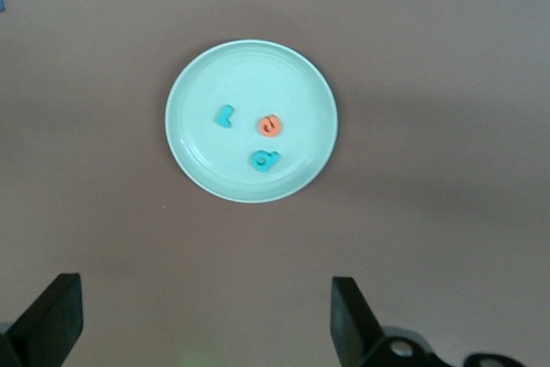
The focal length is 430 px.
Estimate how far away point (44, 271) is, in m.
0.613
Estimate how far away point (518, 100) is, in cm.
48.6
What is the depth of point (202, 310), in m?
0.612
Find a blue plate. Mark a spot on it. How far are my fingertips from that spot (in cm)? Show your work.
Where the fingertips would meet: at (210, 286), depth ≈ 16.4 cm
Blue plate: at (242, 82), depth ≈ 49.9 cm
Ahead = object depth - fingertip depth = 49.9 - 16.4 = 33.5 cm
Right of the fingertips ≈ 1.5 cm
Down from the fingertips ≈ -11.6 cm
Straight-line distance = sqrt(ahead^2 + right^2 + down^2) = sqrt(33.5^2 + 1.5^2 + (-11.6)^2) = 35.5 cm
